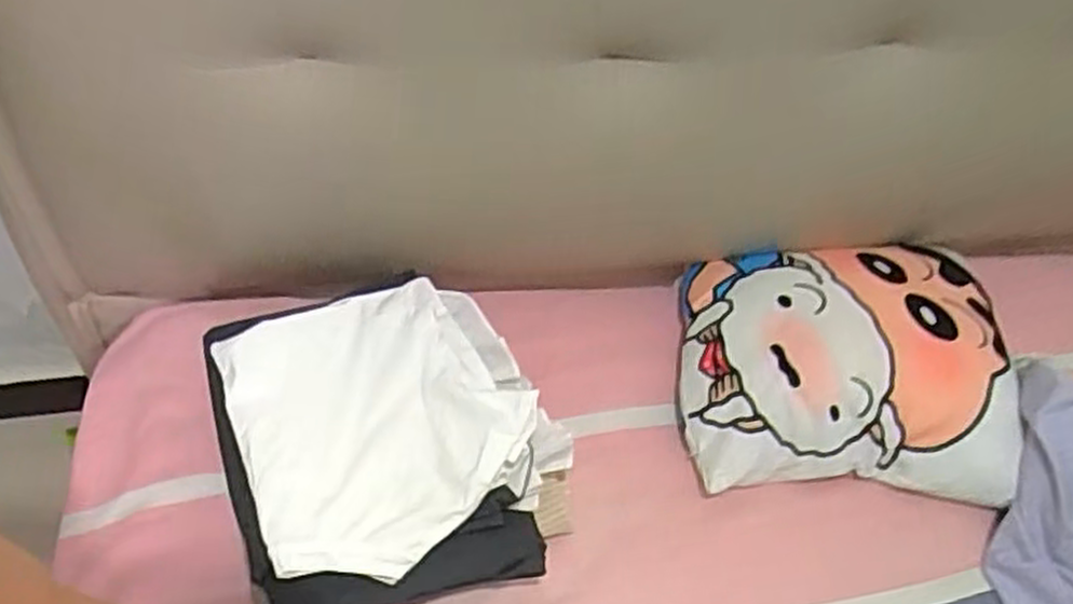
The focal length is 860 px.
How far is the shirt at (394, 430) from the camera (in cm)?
79.1
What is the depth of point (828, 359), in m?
0.939
